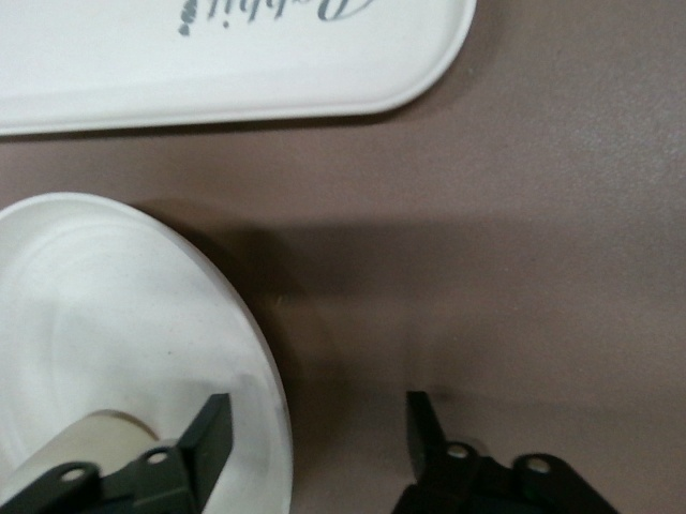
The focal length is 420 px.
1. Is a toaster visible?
No.
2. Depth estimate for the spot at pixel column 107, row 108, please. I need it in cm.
It's roughly 18.0 centimetres from the lens.
